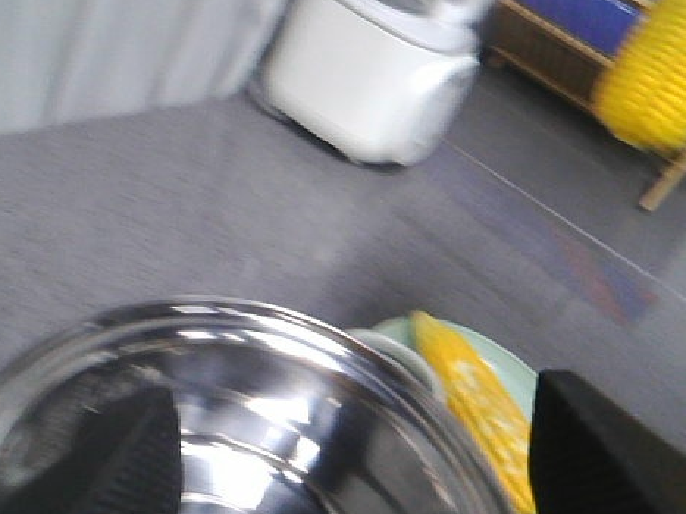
Sideways and up-down adjustment to point the claw at the corn seen at x=680, y=68 (mm)?
right by 153; up by 23
How far ahead of your fingertips is the corn seen at x=680, y=68, counting only the way the gripper faces (mm)?
236
